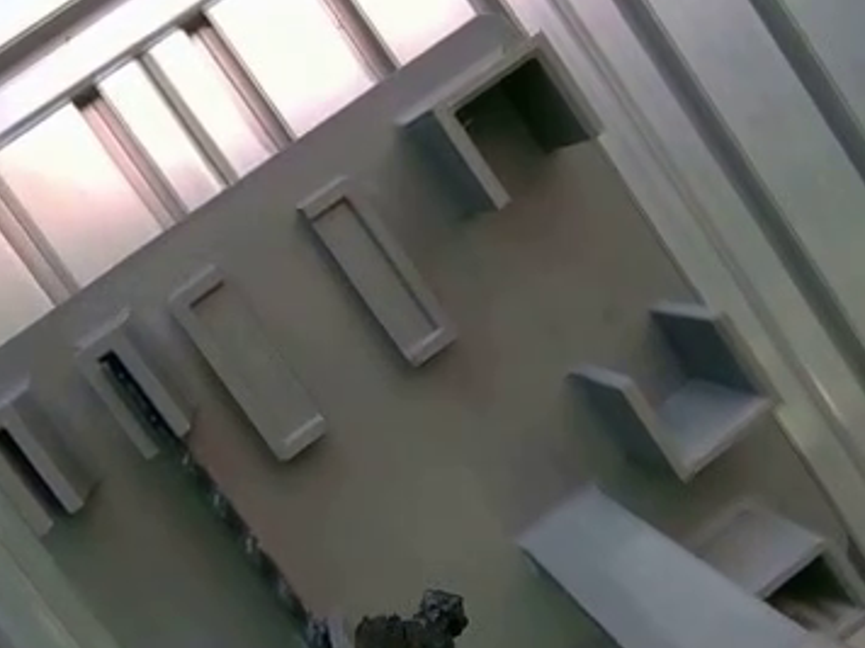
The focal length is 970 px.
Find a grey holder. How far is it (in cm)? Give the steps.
Pixel: (676, 435)
Endpoints: (618, 435), (740, 343)
Size in the image = √((740 − 618)² + (435 − 343)²) = 153 px
Physical size ≈ 4.5 cm
Distance from the camera = focal length × physical size ÷ size in the image = 970 × 4.5 ÷ 153 = 28.5 cm
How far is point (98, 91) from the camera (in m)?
0.293
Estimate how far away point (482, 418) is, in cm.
30.0
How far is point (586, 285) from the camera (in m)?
0.303
